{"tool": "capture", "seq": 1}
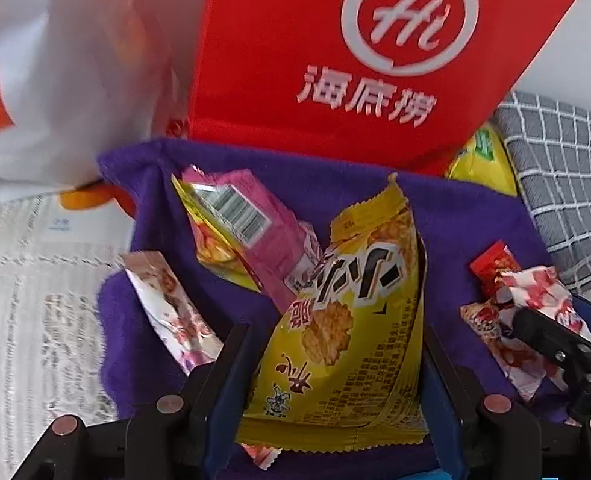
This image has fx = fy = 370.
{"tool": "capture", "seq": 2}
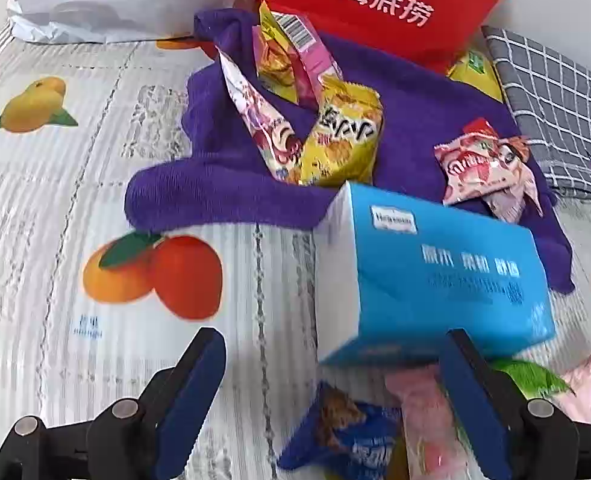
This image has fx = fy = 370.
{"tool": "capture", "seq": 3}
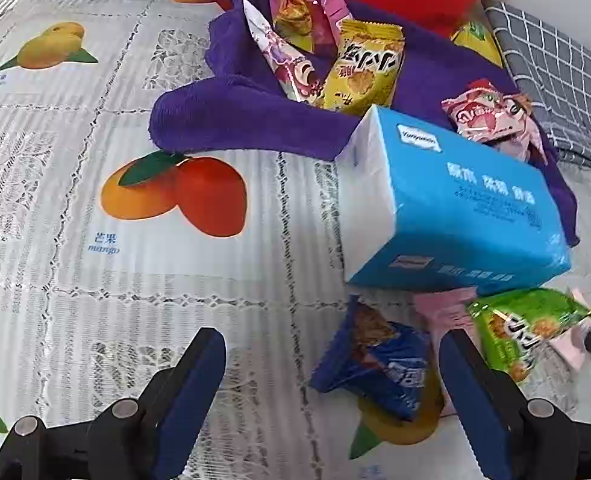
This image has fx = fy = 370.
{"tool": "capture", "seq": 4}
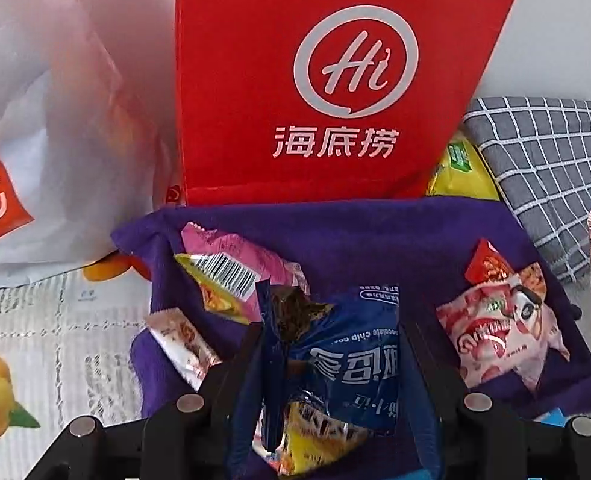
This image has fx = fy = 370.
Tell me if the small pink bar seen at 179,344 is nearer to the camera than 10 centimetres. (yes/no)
no
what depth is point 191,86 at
20.3 centimetres
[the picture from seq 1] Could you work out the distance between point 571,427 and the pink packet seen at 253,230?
14.4 centimetres
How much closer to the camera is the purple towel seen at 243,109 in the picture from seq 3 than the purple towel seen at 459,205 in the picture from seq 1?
10.1 centimetres
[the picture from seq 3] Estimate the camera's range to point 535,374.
21.3 centimetres
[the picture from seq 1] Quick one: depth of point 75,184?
22.1 centimetres
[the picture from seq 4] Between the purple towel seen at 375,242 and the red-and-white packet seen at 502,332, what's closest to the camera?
the red-and-white packet
